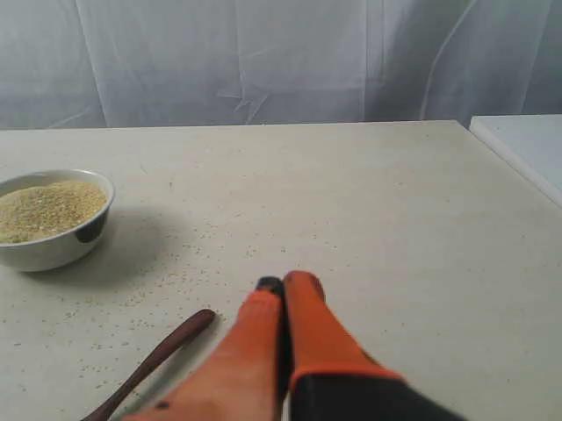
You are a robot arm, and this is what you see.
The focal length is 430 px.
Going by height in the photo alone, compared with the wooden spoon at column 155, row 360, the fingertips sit higher.
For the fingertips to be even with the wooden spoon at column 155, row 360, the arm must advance 0.142 meters.
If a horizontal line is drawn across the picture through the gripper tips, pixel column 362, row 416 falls below it.
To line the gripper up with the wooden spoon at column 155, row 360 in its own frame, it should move 0.086 meters to the left and 0.140 meters down.
